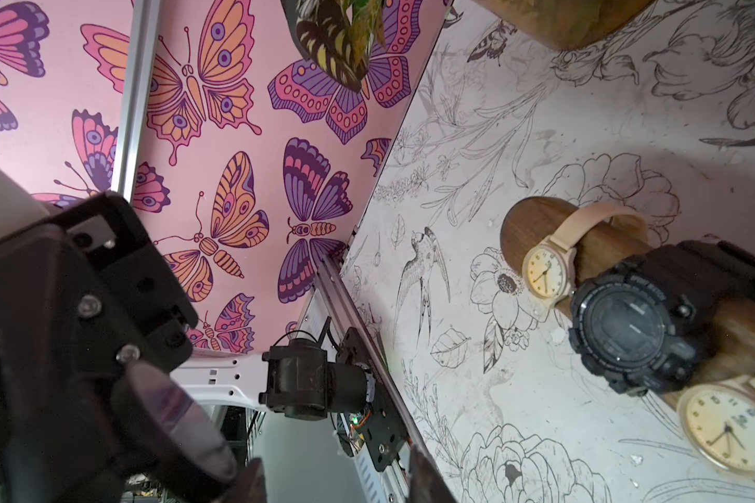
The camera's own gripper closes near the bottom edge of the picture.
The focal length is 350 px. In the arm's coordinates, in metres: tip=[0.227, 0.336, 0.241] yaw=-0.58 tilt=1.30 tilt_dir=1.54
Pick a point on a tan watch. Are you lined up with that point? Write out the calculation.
Tan watch: pixel (745, 420)
Going straight down, the gripper lands at: (338, 479)
Error right in the picture ≈ 0.046 m
Error up in the picture ≈ 0.019 m
Picture right, in the arm's axes = (cos(yaw), sin(yaw)) = (cos(-0.58), sin(-0.58)) = (0.836, -0.548)
Picture up, in the arm's axes = (-sin(yaw), cos(yaw)) = (0.548, 0.836)
Move = error right × picture right + error up × picture up = 0.046 × (0.836, -0.548) + 0.019 × (0.548, 0.836) = (0.049, -0.009) m
Goal = tip + move = (0.227, 0.336) + (0.049, -0.009) = (0.276, 0.327) m
Distance to move = √(0.049² + (-0.009)²) = 0.050 m
Lined up (within 0.02 m)? 0.050 ≥ 0.02, so no
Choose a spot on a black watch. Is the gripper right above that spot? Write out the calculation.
Black watch: pixel (644, 307)
Going straight down, the gripper lands at: (338, 479)
Error right in the picture ≈ 0.035 m
Error up in the picture ≈ 0.063 m
Picture right, in the arm's axes = (cos(yaw), sin(yaw)) = (cos(-0.58), sin(-0.58)) = (0.836, -0.548)
Picture up, in the arm's axes = (-sin(yaw), cos(yaw)) = (0.548, 0.836)
Move = error right × picture right + error up × picture up = 0.035 × (0.836, -0.548) + 0.063 × (0.548, 0.836) = (0.064, 0.033) m
Goal = tip + move = (0.227, 0.336) + (0.064, 0.033) = (0.291, 0.369) m
Distance to move = √(0.064² + 0.033²) = 0.072 m
Lined up (within 0.02 m)? 0.072 ≥ 0.02, so no
